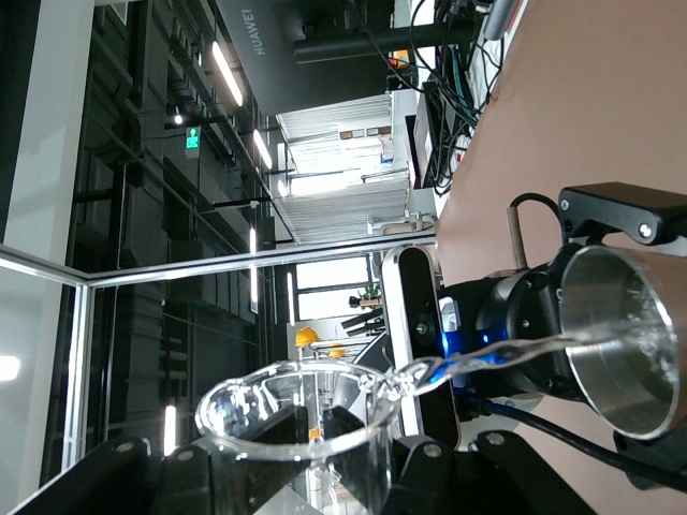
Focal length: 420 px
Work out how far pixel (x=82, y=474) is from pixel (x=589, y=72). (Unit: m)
0.485m.
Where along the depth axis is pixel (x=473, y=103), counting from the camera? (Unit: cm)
79.1cm.
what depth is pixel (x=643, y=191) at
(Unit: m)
0.162m.
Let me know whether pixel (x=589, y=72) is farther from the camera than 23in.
No.
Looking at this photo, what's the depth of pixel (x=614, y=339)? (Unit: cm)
16.3cm.
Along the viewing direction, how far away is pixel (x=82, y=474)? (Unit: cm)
8.9cm.
